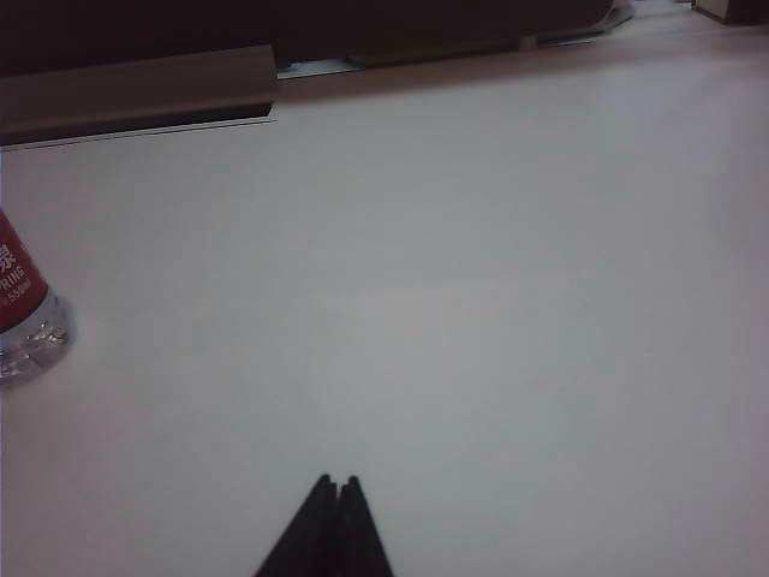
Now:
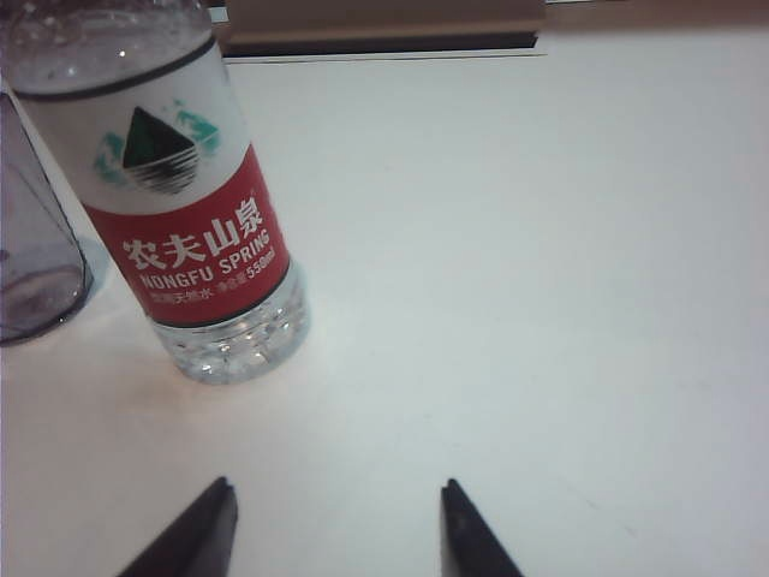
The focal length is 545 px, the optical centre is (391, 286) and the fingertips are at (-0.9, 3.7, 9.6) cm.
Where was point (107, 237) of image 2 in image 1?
out of view
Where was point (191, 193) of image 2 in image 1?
out of view
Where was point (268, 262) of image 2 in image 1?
[26, 290]
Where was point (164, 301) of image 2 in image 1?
out of view
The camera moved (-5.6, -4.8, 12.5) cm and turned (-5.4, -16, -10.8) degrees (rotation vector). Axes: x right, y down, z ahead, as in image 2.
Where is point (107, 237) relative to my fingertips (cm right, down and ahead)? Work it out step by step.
In image 1: out of view, so can't triangulate
Depth ~ 18.7 cm
Right of the camera = (x - centre x) * depth / focal length = (107 - 391) * 18.7 / 545 = -9.7 cm
Down from the camera = (y - centre y) * depth / focal length = (237 - 286) * 18.7 / 545 = -1.7 cm
Offset = (right, down, depth) - fingertips = (-9.7, -1.7, 18.7) - (-0.9, 3.7, 9.6) = (-8.8, -5.4, 9.1) cm
Between the fingers? no
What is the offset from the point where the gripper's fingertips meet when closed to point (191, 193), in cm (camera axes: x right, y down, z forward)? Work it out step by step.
In image 1: out of view, so can't triangulate
Depth ~ 17.7 cm
Right of the camera = (x - centre x) * depth / focal length = (191 - 391) * 17.7 / 545 = -6.5 cm
Down from the camera = (y - centre y) * depth / focal length = (193 - 286) * 17.7 / 545 = -3.0 cm
Offset = (right, down, depth) - fingertips = (-6.5, -3.0, 17.7) - (-0.9, 3.7, 9.6) = (-5.6, -6.7, 8.1) cm
Between the fingers? no
